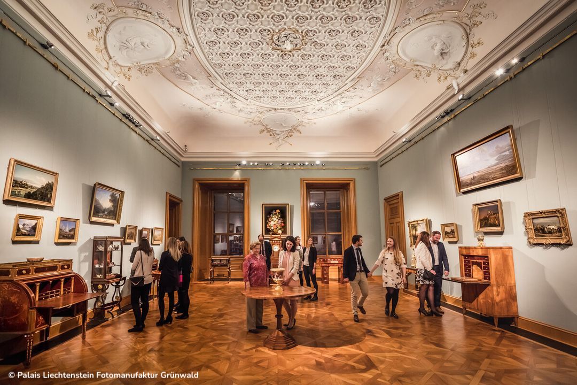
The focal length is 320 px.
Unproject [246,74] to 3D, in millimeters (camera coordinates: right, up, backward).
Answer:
(-924, 2596, -7117)

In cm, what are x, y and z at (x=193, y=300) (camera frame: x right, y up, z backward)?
(-221, -251, -754)

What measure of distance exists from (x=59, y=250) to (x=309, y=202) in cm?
851

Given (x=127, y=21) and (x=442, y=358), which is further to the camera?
(x=127, y=21)

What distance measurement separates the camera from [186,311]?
5.74 metres

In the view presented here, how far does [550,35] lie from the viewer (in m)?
4.28

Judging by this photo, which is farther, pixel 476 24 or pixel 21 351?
pixel 476 24

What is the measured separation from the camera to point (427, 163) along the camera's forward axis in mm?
7633

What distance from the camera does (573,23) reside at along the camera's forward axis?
3963 mm

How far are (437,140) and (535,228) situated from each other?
10.2 feet

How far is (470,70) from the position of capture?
570cm

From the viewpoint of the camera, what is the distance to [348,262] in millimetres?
5508

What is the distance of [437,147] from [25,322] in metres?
7.52

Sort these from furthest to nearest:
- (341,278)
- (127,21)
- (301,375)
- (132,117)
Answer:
(341,278), (132,117), (127,21), (301,375)

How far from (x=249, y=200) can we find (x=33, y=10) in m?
7.75

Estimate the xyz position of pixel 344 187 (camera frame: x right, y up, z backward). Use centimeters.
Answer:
(209, 19, -1195)

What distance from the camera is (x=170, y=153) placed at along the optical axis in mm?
9953

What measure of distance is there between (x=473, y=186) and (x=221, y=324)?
5005mm

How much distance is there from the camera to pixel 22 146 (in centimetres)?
404

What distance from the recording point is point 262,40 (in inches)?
233

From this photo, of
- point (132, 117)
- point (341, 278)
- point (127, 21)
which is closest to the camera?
point (127, 21)

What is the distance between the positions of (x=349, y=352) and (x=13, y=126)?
4872mm

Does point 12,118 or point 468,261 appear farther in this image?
point 468,261
